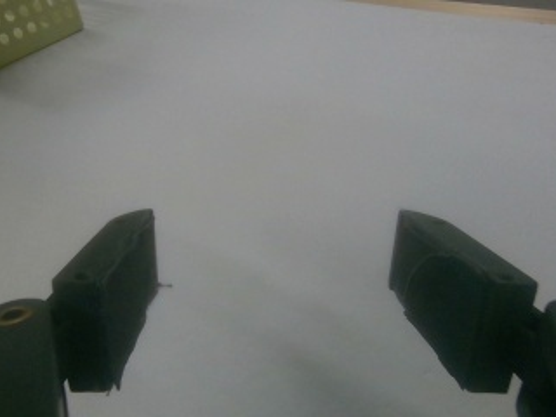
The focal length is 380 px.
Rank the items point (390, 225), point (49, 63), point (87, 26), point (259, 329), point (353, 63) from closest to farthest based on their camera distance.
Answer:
point (259, 329)
point (390, 225)
point (353, 63)
point (49, 63)
point (87, 26)

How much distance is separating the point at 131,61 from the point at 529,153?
1.015 feet

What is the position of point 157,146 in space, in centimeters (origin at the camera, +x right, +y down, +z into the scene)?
(-7.8, -4.0, 23.8)

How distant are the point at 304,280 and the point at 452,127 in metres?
0.142

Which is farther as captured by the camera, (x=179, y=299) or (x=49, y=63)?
(x=49, y=63)

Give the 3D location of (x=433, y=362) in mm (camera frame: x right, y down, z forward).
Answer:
(55, 55, 140)

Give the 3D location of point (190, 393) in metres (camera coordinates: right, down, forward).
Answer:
(-0.032, 0.067, 0.133)

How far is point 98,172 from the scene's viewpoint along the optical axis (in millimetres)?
222

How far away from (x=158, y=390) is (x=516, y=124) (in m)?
0.241

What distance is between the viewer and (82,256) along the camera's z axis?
70 millimetres

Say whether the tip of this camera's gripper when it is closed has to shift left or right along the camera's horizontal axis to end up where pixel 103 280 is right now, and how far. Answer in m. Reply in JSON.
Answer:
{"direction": "left", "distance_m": 0.028}

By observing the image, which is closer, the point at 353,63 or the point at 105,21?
the point at 353,63

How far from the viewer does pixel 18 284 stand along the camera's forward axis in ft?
0.547

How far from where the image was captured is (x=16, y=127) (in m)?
0.263

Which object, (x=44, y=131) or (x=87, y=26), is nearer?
(x=44, y=131)

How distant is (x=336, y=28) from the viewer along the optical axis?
1.160 feet

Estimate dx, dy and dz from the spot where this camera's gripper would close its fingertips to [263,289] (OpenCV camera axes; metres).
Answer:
(-0.004, 0.028, 0.050)

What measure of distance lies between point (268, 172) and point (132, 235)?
0.140 metres

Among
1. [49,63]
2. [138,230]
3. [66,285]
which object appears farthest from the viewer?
[49,63]

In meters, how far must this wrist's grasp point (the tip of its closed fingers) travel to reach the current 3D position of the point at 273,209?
0.083

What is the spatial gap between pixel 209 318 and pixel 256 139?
4.88 inches

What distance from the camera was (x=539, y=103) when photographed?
25.1 cm

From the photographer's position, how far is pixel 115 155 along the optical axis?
234 mm

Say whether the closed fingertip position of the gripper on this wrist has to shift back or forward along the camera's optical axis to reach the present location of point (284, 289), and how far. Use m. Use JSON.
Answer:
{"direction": "forward", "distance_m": 0.050}

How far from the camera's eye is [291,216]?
0.629 ft

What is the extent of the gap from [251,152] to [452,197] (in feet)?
0.367

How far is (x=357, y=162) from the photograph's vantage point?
0.219 m
